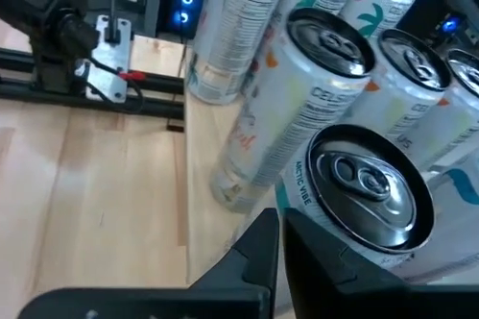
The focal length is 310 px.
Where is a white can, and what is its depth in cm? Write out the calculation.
Location: (233, 19)
Opposite edges: (197, 32), (252, 56)
Size in the image = √((252 − 197)² + (56 − 32)²) = 60 px
Real size ≈ 5.2 cm
Distance = focal length × real size / size in the image = 310 × 5.2 / 60 = 26.9 cm
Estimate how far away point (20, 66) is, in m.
0.423
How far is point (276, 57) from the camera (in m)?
0.160
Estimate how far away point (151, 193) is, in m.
0.406
